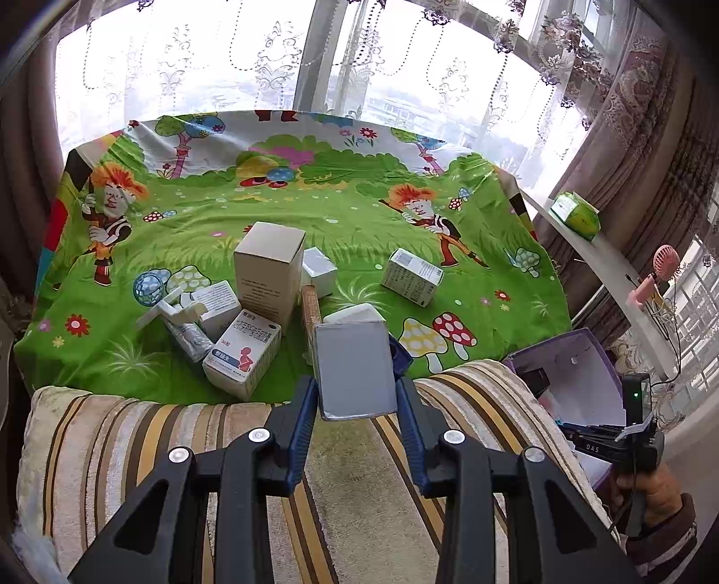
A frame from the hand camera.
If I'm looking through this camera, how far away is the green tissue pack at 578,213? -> 51.8 cm.
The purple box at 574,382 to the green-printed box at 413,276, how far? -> 46.0 cm.
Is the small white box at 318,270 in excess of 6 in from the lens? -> Yes.
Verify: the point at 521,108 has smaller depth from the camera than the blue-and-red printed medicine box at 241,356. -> No.
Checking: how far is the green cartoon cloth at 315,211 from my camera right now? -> 45.6 cm.
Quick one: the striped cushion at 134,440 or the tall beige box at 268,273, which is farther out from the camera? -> The tall beige box.
